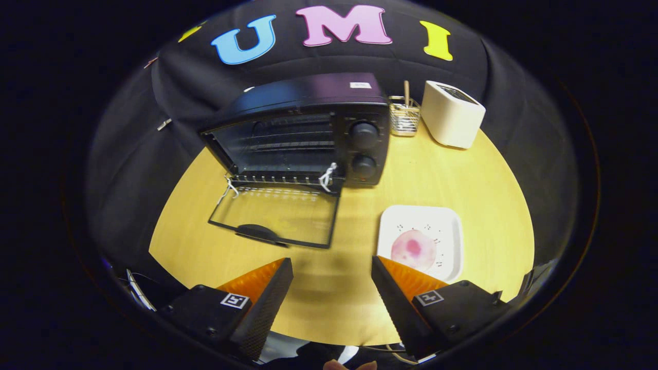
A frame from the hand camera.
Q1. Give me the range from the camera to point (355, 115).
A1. About 18.5 cm.

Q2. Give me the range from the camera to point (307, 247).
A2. About 27.0 cm.

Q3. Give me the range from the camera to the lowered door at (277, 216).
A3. About 31.9 cm.

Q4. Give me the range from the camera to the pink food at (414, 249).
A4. About 22.9 cm.

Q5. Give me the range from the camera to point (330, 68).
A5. About 51.5 cm.

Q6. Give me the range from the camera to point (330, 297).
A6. About 21.1 cm.

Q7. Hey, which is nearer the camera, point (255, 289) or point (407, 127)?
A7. The closer one is point (255, 289).

